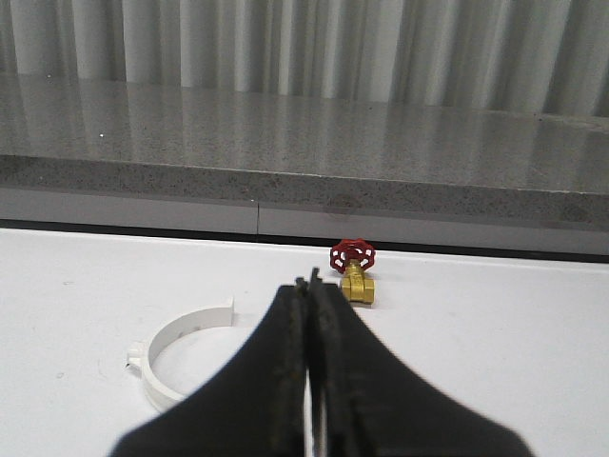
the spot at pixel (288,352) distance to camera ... 87 mm
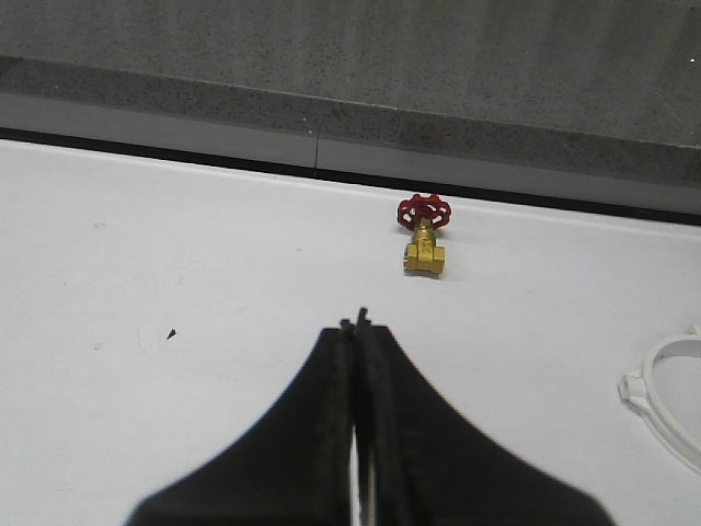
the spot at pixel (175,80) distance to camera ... 524 mm
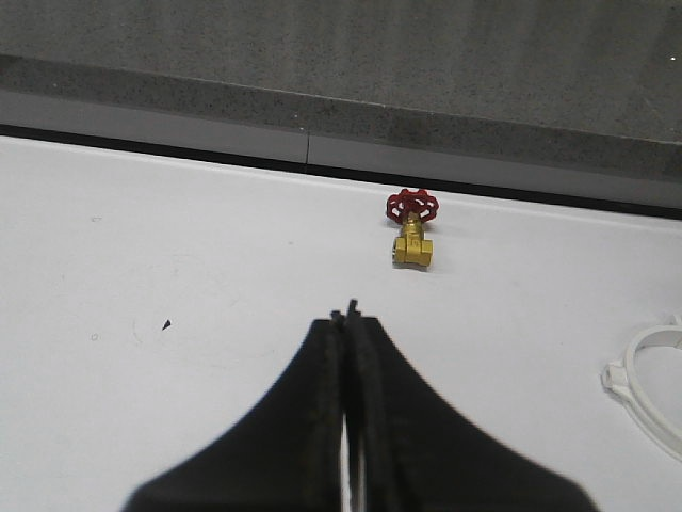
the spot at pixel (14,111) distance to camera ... 568 mm
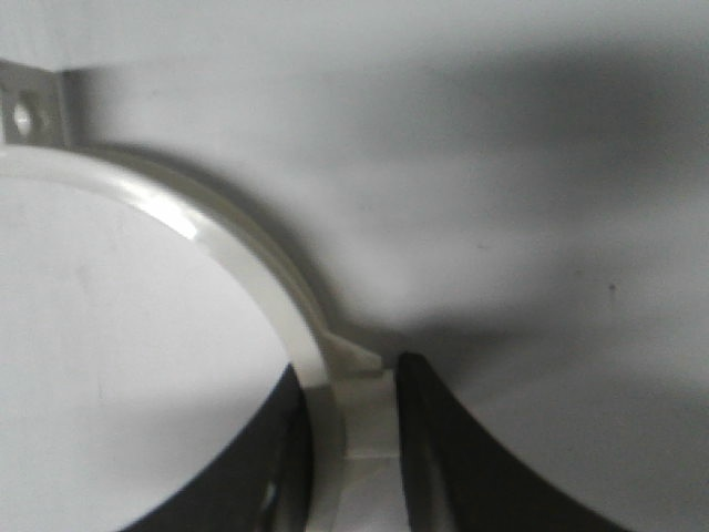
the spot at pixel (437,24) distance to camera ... 120 mm
